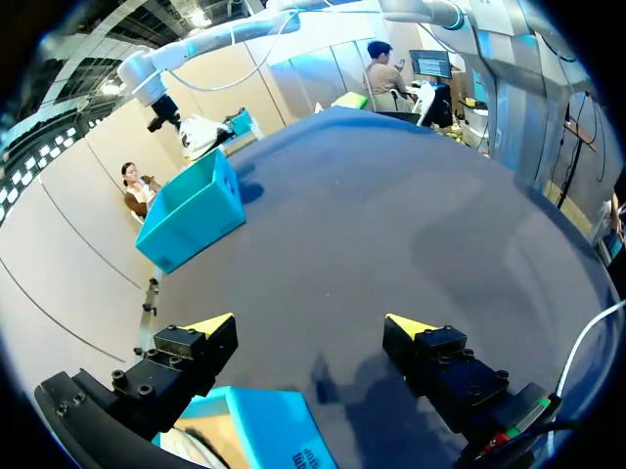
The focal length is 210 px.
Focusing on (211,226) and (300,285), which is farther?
(211,226)

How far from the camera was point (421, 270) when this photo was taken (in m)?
0.279

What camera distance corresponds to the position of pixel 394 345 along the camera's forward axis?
0.091 m

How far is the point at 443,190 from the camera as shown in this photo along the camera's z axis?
35.9 centimetres

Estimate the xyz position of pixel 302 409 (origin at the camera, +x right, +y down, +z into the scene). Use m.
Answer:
(-0.011, 0.211, 0.192)

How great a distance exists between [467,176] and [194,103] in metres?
2.622

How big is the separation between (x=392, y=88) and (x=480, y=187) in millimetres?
1769

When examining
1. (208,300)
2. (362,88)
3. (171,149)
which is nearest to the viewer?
(208,300)

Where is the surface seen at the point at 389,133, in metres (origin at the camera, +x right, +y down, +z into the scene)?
(0.257, -0.348, 0.580)

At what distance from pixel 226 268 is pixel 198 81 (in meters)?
2.416

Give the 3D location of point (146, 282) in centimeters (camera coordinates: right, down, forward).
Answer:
(-182.5, 48.0, 171.3)

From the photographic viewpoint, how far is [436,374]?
4.9cm

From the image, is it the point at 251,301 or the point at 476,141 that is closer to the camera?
the point at 251,301

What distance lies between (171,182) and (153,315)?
174.6 centimetres

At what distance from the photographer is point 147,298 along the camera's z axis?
1.630 m

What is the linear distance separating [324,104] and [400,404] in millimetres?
2452

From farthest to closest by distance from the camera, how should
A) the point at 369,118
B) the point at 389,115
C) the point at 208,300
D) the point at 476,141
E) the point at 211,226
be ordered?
the point at 476,141, the point at 389,115, the point at 369,118, the point at 211,226, the point at 208,300

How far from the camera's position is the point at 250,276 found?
39.0 centimetres

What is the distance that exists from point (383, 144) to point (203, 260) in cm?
59.9

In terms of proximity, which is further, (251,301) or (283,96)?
(283,96)

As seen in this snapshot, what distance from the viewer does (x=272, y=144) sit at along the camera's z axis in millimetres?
856

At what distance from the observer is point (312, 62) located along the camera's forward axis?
157.5 centimetres

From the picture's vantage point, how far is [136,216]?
1.613 metres
